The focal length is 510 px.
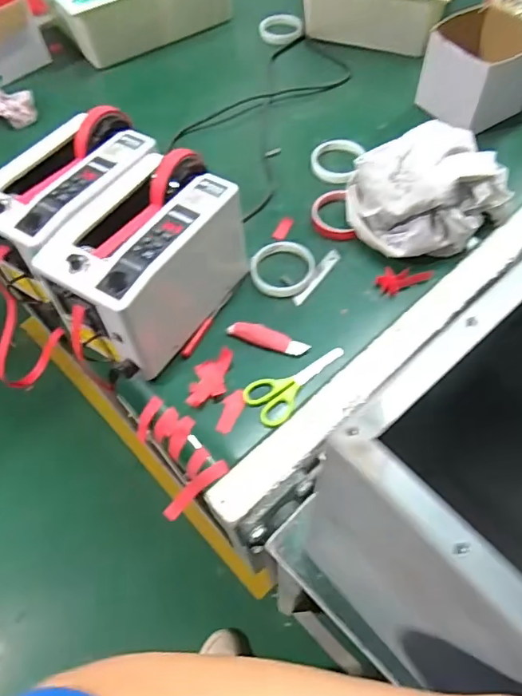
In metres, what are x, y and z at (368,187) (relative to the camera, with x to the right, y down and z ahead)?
(0.146, -0.218, 0.691)

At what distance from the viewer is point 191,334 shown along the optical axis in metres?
0.643

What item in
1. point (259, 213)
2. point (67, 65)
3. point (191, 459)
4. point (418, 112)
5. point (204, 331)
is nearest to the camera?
point (191, 459)

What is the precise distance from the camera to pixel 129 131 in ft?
2.121

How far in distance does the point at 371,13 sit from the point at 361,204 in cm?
47.9

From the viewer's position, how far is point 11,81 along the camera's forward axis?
98.0 centimetres

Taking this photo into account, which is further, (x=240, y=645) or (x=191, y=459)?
(x=240, y=645)

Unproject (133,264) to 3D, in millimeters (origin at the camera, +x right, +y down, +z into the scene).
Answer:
(-131, -86, 523)

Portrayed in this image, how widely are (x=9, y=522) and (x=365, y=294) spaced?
46.84 inches

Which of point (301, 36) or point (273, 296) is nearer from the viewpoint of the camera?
point (273, 296)

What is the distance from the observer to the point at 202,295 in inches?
25.02

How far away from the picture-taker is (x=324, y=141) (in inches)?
32.75

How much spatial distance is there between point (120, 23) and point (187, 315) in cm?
66.6

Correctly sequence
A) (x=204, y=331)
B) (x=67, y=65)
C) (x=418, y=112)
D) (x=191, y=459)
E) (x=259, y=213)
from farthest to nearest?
(x=67, y=65), (x=418, y=112), (x=259, y=213), (x=204, y=331), (x=191, y=459)

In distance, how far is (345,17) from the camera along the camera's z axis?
0.957m

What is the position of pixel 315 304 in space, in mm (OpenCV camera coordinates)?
(72, -57, 670)

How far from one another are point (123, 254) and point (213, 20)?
2.462 feet

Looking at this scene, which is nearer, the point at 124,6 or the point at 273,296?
the point at 273,296

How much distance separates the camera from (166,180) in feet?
1.939

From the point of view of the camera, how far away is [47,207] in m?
0.576

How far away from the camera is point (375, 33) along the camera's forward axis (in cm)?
94.7

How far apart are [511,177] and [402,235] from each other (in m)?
0.217

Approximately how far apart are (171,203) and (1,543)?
45.82 inches
